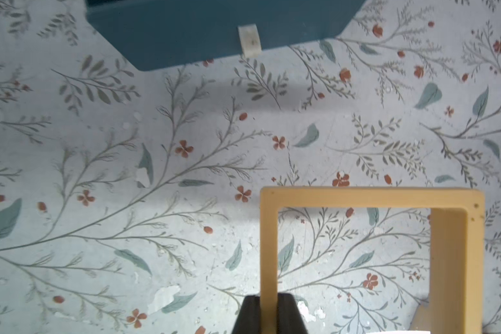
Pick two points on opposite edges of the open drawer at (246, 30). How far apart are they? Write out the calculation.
Real size ≈ 18.3 cm
Endpoints: (97, 30), (342, 30)
Size in the image = 342 − 97 = 245 px
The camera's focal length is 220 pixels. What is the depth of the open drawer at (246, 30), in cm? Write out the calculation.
Distance = focal length × real size / size in the image = 220 × 18.3 / 245 = 16.4 cm
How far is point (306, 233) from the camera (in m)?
0.199
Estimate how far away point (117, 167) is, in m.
0.180
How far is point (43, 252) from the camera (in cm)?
17.4
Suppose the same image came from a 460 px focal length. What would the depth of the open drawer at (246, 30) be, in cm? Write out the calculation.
Distance = focal length × real size / size in the image = 460 × 18.3 / 245 = 34.4 cm
